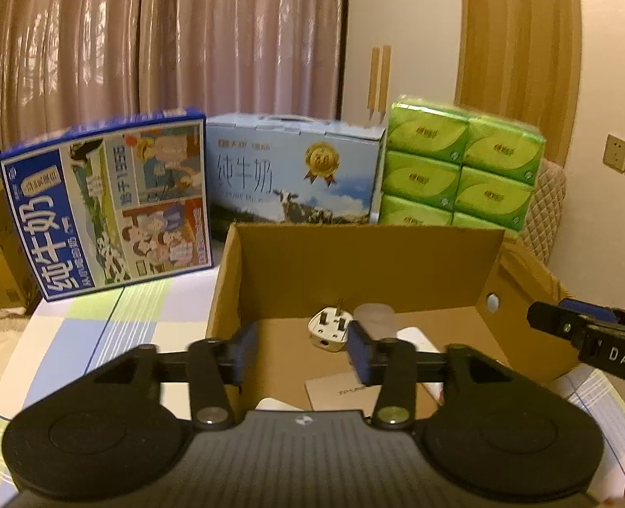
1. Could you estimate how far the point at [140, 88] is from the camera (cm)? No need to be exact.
98
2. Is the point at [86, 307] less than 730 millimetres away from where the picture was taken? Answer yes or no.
yes
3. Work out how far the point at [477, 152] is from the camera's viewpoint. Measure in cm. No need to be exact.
42
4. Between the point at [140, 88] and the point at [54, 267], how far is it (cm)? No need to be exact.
102
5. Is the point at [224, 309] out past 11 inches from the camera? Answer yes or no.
no
